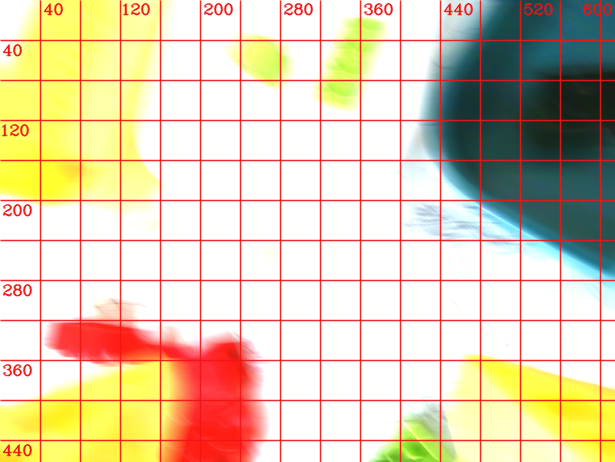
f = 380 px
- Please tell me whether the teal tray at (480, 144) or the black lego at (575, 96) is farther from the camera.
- The teal tray.
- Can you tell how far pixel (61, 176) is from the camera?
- 344 millimeters.
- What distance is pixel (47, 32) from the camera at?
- 326 millimeters.
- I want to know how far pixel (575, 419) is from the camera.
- 64 millimeters.
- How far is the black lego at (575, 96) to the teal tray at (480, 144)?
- 47 millimeters.
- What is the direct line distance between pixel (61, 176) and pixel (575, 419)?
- 402 millimeters.
